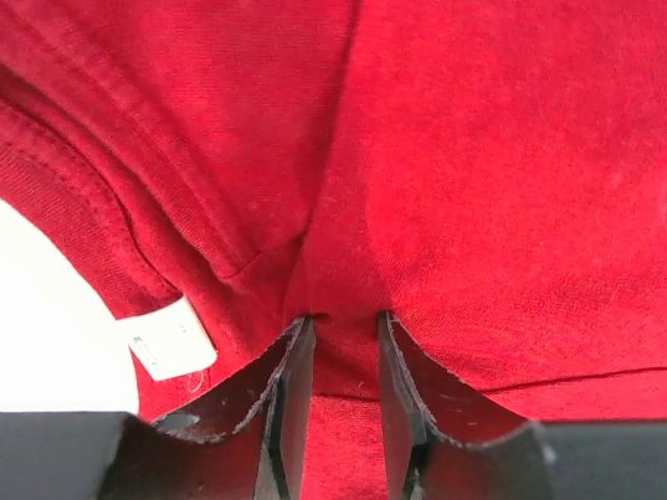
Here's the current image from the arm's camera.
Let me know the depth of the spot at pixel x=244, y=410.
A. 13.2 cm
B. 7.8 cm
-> B.
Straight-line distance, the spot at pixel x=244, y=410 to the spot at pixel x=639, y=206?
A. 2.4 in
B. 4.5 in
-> B.
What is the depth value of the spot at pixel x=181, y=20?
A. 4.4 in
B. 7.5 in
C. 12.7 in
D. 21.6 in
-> A.
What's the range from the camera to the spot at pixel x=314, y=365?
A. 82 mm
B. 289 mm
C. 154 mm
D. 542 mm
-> C.
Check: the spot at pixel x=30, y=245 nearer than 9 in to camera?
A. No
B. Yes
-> B.
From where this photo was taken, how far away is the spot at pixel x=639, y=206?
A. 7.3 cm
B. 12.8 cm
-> B.
